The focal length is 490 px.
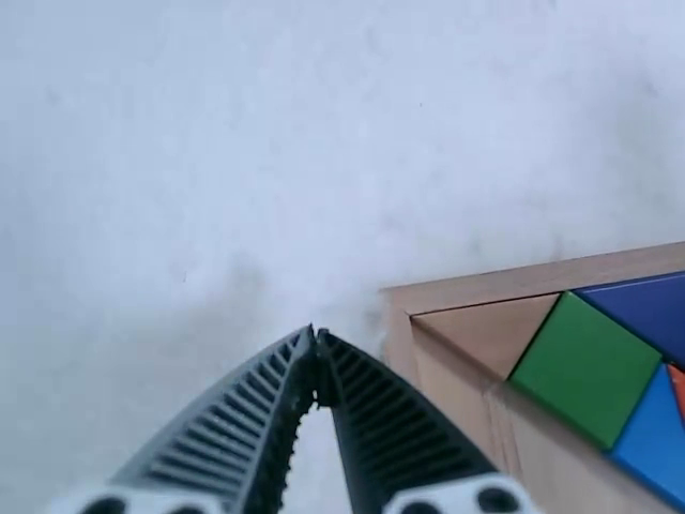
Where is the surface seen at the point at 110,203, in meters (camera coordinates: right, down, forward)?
(-0.069, -0.015, 0.154)

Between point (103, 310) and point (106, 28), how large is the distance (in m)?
0.095

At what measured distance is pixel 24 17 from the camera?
0.548 feet

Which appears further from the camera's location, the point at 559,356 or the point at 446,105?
the point at 446,105

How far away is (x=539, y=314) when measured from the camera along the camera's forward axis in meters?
0.145

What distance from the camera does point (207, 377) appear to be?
0.472 feet

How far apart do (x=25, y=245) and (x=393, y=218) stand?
11.5cm

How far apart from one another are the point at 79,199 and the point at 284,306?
73 mm

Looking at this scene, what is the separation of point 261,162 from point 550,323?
0.329 feet

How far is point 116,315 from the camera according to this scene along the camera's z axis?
147mm

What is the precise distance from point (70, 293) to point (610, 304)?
162mm

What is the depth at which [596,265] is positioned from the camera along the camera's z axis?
14.8cm

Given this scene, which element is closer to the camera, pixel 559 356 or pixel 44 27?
pixel 559 356

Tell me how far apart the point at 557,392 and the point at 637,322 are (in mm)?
32

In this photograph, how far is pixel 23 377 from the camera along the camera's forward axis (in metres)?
0.144

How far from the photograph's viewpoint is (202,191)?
0.155 metres

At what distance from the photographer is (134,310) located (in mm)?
147

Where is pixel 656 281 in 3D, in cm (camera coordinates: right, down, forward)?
(9.7, 0.9, 14.6)

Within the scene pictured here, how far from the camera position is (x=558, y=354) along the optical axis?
14.0 cm

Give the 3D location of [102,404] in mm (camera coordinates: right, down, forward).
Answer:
(-67, 45, 142)
